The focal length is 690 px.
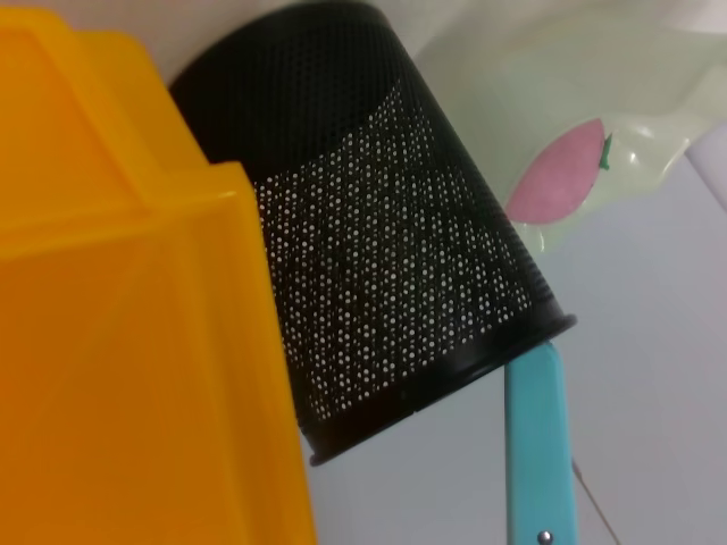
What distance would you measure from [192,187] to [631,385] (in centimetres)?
50.2

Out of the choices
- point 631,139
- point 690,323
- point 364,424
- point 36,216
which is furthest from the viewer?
point 690,323

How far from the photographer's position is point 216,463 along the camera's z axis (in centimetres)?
10.6

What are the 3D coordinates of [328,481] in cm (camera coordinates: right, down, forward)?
(-2.2, 11.2, 37.1)

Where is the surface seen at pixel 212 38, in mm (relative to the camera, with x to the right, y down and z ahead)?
(-39, -58, 171)

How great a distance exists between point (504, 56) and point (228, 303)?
18.7 centimetres

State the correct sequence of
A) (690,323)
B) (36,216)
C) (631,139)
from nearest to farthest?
1. (36,216)
2. (631,139)
3. (690,323)

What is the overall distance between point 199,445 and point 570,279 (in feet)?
1.597

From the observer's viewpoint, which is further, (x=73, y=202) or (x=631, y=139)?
(x=631, y=139)

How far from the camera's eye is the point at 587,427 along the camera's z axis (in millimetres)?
494

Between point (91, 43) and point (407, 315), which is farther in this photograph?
point (407, 315)

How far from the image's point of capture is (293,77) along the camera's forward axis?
0.561ft

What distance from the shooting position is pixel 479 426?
0.444 metres

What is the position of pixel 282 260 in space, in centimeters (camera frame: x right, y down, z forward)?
(-2.1, -0.3, 16.4)

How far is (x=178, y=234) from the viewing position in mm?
99

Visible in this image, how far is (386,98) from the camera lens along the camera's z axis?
17.8 cm

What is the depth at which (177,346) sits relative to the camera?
10.3 centimetres

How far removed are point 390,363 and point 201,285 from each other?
0.204 feet

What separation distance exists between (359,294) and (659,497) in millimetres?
430

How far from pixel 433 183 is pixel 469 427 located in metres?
0.297

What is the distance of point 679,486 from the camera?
1.692 feet

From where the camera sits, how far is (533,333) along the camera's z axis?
0.526 ft
